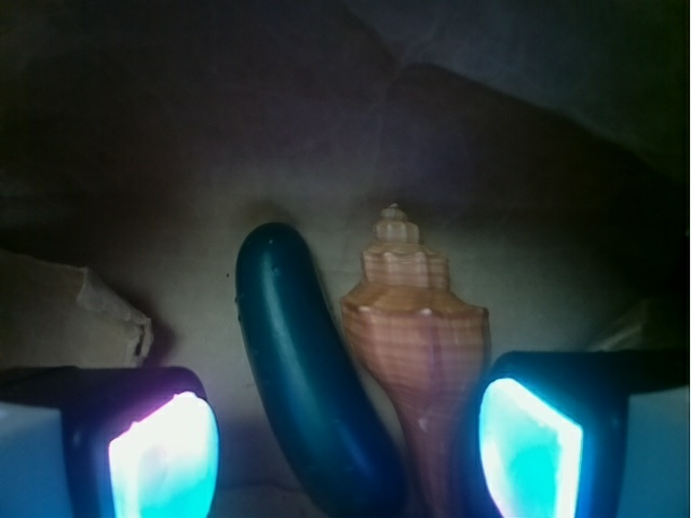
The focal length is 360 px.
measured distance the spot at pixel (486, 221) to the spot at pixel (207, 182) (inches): 3
